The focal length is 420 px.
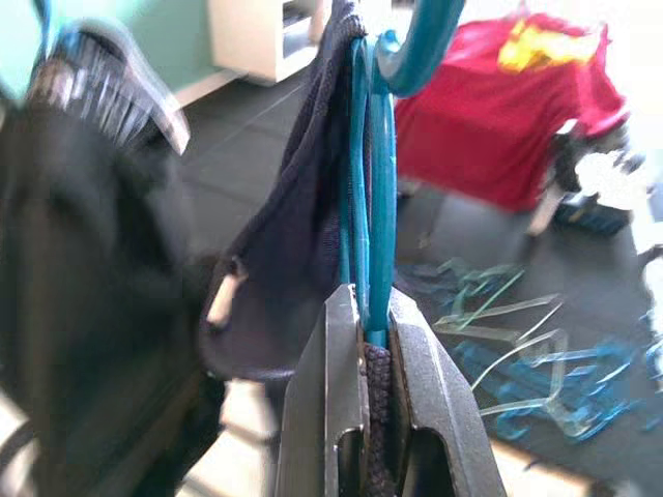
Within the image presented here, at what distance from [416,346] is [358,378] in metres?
0.014

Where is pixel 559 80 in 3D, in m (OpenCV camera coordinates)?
(0.564, -0.403, 1.028)

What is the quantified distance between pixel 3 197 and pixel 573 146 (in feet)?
3.767

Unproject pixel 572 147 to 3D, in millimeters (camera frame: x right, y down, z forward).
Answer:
(592, -236, 1024)

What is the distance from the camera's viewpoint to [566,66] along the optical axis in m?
1.019

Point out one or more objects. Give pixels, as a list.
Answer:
- teal hanger [376, 206]

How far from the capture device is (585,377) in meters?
0.973

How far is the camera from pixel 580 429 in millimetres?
883

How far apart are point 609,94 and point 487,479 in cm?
129.4

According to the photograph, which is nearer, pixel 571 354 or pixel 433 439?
pixel 433 439

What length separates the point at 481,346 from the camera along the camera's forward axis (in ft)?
3.280

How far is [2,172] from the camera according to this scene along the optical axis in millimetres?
166

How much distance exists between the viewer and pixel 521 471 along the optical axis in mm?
825

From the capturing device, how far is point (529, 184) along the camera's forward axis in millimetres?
1093

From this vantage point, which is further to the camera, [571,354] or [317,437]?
[571,354]

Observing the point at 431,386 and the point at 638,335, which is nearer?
the point at 431,386

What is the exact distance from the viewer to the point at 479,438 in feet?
0.214

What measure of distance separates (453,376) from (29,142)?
175 mm
